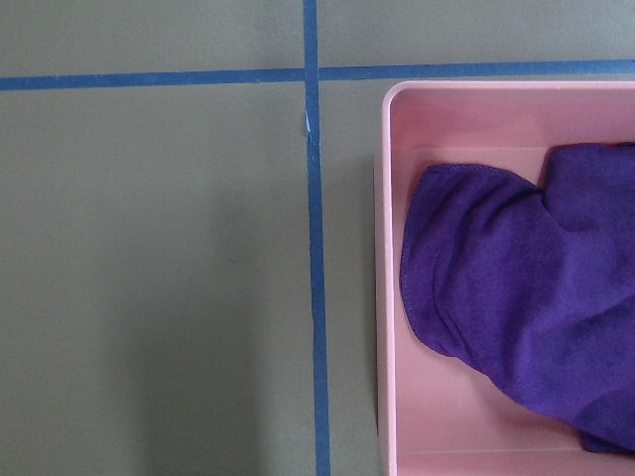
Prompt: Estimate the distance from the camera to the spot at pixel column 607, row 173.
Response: 317 mm.

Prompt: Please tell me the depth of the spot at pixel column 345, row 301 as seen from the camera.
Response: 336 mm.

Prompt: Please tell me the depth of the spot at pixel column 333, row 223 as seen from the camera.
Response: 339 mm.

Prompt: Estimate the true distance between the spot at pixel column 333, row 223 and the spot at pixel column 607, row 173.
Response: 193 mm.

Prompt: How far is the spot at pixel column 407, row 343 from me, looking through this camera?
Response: 333 mm.

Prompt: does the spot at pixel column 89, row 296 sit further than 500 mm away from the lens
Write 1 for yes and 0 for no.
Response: 0

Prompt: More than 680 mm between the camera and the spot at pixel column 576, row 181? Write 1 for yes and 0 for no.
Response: 0

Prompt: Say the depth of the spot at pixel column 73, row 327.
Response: 333 mm.

